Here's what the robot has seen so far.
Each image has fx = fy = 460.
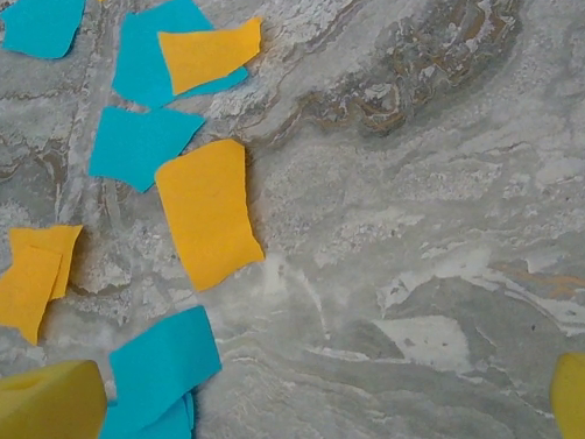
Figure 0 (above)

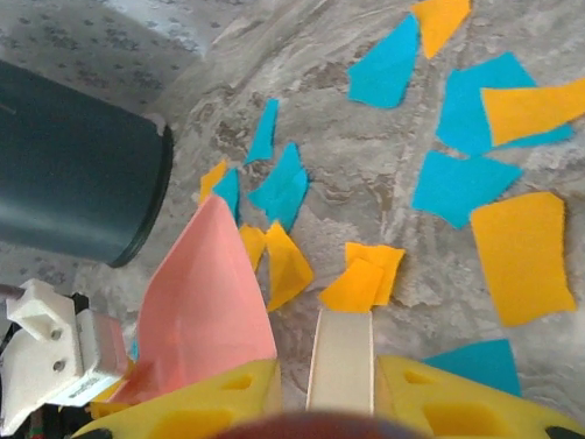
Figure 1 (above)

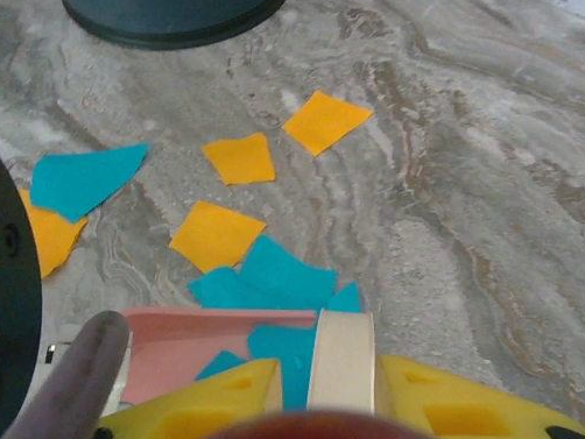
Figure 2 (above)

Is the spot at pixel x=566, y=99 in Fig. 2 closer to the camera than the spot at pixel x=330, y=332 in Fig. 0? No
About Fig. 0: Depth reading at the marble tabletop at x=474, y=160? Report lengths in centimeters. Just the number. 17.4
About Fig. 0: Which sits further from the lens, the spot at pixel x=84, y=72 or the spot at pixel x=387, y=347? spot at pixel x=84, y=72
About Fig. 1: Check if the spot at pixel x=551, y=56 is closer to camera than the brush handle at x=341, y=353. No
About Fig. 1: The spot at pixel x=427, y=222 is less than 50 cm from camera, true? Yes
